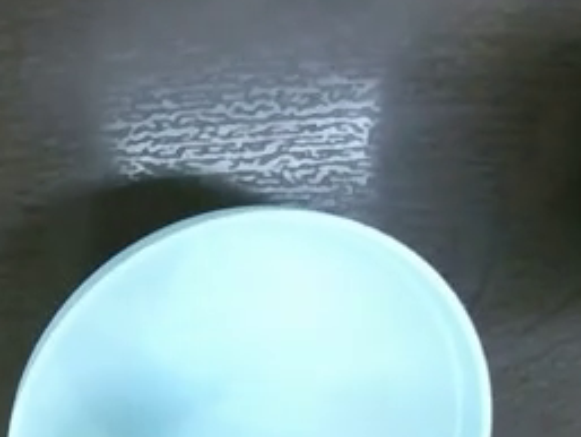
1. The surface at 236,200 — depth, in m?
0.22 m
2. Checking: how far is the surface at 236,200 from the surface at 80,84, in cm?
5 cm
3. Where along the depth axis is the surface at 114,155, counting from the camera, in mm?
206 mm
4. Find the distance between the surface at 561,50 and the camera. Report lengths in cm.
26 cm
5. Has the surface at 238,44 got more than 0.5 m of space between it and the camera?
No
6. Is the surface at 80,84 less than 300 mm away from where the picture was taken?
Yes
